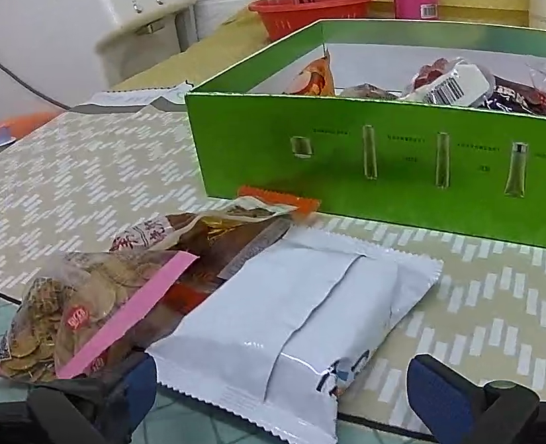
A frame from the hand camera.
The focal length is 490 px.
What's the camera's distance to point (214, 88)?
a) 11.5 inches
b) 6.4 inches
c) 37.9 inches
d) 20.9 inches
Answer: a) 11.5 inches
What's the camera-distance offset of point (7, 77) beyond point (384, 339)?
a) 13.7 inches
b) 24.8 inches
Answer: b) 24.8 inches
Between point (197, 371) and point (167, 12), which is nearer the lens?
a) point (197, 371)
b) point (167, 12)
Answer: a) point (197, 371)
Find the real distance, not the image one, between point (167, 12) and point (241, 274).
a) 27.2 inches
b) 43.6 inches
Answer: a) 27.2 inches
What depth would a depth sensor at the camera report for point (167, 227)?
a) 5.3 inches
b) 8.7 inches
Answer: b) 8.7 inches
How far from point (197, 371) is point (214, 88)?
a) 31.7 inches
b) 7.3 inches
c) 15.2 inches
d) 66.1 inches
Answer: b) 7.3 inches
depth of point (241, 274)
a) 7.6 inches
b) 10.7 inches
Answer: a) 7.6 inches
